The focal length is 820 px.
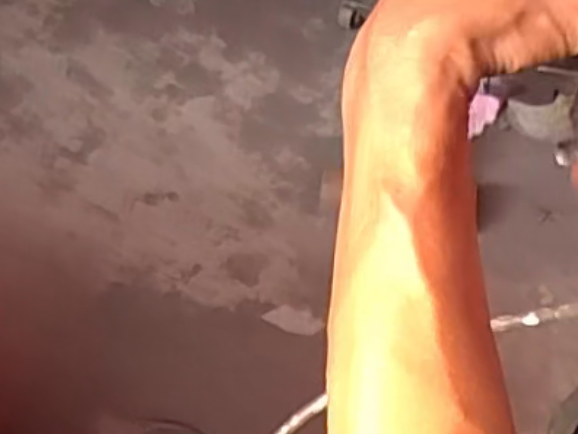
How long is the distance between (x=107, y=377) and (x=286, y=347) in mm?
292

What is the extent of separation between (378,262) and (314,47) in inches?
55.53

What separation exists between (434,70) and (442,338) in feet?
0.309

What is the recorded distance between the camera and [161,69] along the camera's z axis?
5.326ft

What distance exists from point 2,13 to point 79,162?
411 mm

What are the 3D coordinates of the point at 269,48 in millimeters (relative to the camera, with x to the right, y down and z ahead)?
(-37, -328, 1632)

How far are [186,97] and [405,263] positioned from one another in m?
1.344

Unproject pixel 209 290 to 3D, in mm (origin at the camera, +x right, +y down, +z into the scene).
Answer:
(-135, 126, 1400)

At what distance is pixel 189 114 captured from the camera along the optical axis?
1568mm

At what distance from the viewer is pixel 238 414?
1.288m

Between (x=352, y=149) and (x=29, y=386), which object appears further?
(x=29, y=386)

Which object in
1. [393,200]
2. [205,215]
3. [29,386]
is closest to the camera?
[393,200]

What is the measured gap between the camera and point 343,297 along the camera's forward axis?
30.2 cm

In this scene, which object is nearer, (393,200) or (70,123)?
(393,200)

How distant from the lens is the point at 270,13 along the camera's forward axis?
169.1 centimetres

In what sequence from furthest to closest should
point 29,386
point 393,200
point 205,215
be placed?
point 205,215, point 29,386, point 393,200

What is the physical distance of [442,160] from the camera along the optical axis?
292 millimetres

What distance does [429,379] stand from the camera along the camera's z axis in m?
0.277

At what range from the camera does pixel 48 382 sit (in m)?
1.298

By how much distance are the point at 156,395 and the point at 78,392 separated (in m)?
0.123

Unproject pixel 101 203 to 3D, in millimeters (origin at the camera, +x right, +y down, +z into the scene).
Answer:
(-335, -22, 1487)

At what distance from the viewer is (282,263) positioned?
1425 millimetres
